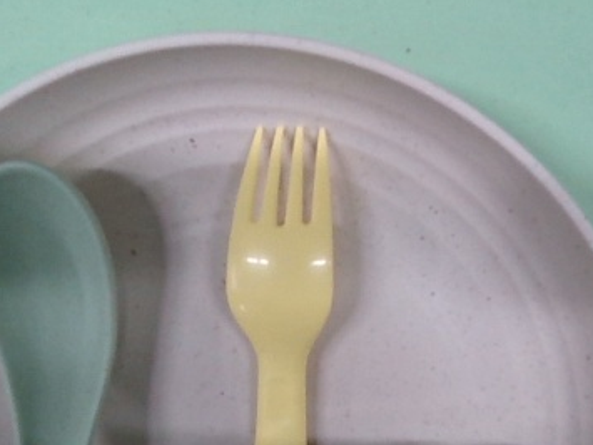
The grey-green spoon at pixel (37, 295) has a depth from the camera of 16.8 centimeters.
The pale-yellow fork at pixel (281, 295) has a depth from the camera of 15.8 centimeters.
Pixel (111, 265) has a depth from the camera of 16.7 centimeters.
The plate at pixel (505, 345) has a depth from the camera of 16.5 centimeters.
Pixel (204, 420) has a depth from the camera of 17.9 centimeters.
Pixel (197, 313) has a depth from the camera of 17.8 centimeters.
